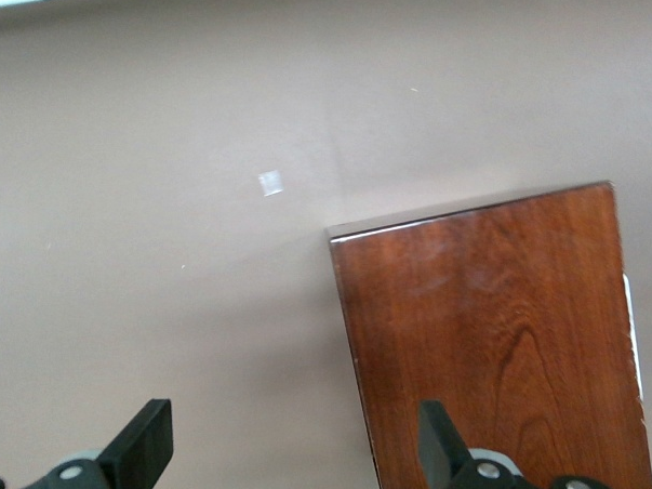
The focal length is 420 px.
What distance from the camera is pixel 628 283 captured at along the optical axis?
59.9cm

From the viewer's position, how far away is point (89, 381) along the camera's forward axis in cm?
58.0

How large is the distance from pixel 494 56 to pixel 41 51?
599 mm

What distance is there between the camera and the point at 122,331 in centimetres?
57.7

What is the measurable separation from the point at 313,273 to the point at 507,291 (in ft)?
0.896

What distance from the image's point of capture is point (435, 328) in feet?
1.239

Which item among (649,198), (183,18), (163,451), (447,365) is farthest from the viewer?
(649,198)

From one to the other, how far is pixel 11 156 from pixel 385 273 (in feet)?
1.726

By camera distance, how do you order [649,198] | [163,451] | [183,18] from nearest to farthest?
[163,451], [183,18], [649,198]

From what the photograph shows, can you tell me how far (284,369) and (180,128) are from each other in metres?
0.361

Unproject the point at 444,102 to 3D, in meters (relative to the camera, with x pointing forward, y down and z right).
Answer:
(0.569, -0.192, 0.161)

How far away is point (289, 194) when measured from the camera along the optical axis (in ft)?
1.874

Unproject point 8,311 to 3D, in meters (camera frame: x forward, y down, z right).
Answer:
(0.568, 0.092, -0.440)

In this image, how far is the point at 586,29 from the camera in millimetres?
568

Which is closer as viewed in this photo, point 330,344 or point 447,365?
point 447,365

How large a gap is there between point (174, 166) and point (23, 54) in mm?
240

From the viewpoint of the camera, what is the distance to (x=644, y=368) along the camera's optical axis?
0.608 m

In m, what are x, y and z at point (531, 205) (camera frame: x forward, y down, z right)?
(0.374, -0.035, 0.183)

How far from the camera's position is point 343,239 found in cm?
37.2

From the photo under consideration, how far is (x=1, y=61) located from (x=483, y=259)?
640 mm

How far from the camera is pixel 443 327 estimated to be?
1.239 ft

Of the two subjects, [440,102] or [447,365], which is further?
[440,102]

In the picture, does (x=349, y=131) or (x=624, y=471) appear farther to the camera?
(x=349, y=131)
